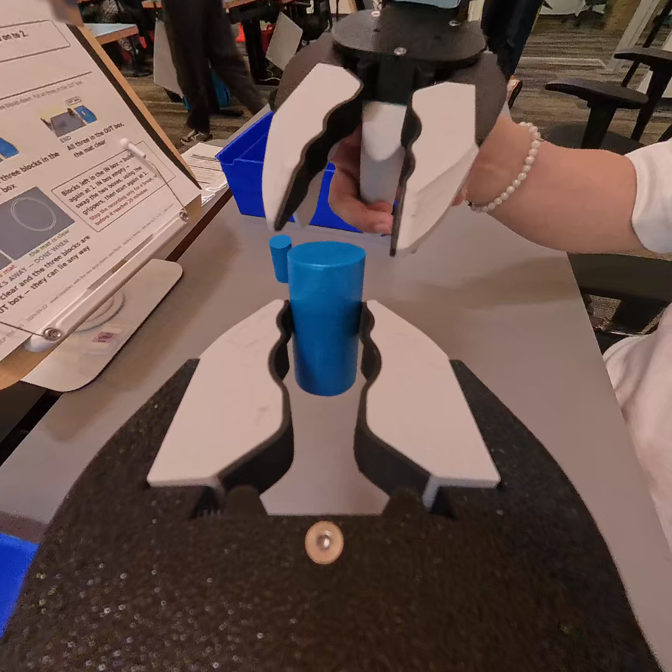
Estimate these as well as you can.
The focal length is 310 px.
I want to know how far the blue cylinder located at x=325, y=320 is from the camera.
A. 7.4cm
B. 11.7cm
B. 11.7cm
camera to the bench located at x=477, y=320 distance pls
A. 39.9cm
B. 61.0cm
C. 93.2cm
A. 39.9cm
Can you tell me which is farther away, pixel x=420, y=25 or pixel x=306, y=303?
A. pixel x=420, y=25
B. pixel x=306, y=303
A. pixel x=420, y=25
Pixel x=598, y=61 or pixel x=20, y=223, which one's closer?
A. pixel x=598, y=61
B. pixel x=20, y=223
B. pixel x=20, y=223
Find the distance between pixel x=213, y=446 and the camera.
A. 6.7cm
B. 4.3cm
A. 6.7cm
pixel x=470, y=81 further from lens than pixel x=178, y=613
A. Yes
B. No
A. Yes
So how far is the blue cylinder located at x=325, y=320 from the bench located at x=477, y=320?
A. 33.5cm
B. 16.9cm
A. 33.5cm
